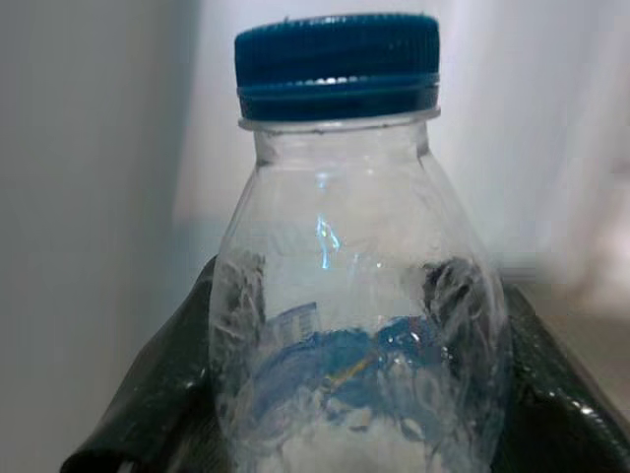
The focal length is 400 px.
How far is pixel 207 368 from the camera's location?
0.062 metres

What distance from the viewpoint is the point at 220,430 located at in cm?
6.5

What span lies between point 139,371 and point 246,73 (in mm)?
50

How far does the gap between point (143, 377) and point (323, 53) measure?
5.5 cm

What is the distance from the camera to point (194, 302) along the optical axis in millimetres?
71

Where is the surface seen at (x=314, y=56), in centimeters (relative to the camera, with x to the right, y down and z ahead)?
(0.0, -2.6, 5.9)

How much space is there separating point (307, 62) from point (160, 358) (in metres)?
0.051

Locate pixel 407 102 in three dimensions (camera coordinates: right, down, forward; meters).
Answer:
(0.014, -0.020, 0.061)

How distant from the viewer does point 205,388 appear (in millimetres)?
61

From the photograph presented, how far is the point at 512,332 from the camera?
67 mm

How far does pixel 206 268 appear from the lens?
78 mm

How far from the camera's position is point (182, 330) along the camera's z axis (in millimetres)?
67

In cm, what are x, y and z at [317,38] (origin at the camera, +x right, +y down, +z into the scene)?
(0.0, -2.8, 5.8)

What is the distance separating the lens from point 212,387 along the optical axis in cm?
6.2

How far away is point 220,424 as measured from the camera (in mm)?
65
